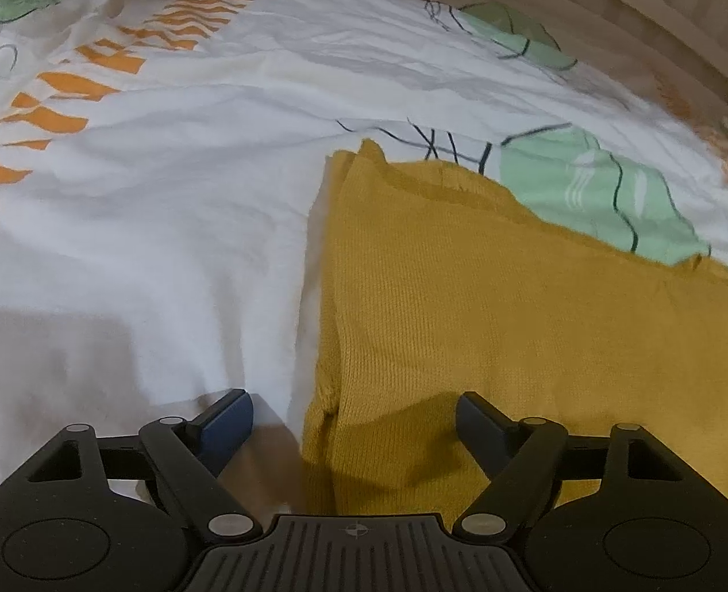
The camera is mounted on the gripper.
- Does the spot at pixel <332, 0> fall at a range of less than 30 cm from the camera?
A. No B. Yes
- A
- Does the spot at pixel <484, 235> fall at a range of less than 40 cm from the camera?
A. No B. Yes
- B
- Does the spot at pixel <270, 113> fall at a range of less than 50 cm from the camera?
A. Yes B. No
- A
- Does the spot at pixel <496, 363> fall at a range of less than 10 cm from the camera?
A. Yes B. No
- B
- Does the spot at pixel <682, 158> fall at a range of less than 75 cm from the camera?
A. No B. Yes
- B
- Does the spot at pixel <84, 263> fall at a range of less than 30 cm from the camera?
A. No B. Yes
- B
